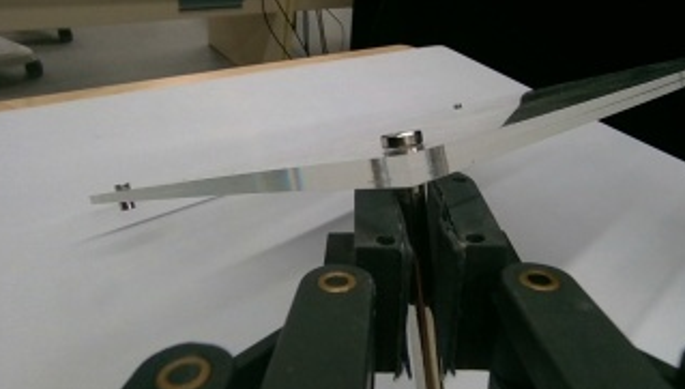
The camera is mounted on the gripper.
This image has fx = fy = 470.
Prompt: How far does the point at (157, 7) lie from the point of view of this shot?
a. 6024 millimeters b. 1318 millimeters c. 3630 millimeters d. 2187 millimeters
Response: b.

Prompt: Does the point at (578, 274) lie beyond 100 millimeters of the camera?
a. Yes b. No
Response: a.

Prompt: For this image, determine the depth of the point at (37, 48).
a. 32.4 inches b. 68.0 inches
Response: b.

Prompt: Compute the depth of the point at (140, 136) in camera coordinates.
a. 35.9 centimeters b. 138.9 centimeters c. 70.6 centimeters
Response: a.

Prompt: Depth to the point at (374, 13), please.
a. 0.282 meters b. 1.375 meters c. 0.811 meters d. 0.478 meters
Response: b.

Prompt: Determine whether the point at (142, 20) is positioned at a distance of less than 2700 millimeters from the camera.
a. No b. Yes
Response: b.

